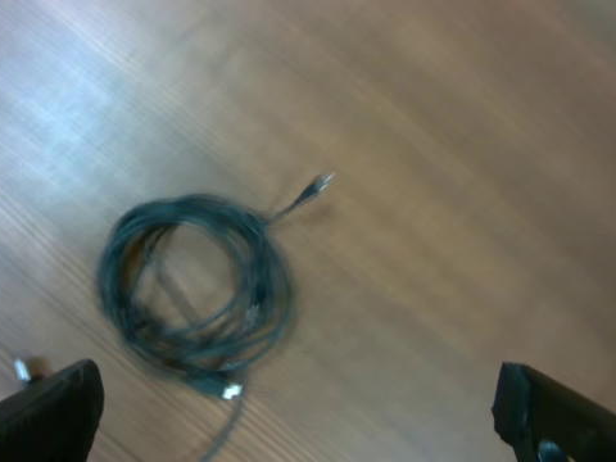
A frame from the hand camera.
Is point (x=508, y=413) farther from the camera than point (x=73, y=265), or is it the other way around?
point (x=73, y=265)
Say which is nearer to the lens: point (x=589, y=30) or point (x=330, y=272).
point (x=330, y=272)
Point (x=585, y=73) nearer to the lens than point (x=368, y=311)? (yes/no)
no
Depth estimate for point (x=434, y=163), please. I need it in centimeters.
around 37.9 cm
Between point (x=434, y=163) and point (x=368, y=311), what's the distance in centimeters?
around 14.9 cm
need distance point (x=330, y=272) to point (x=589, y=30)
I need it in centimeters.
around 41.2 cm
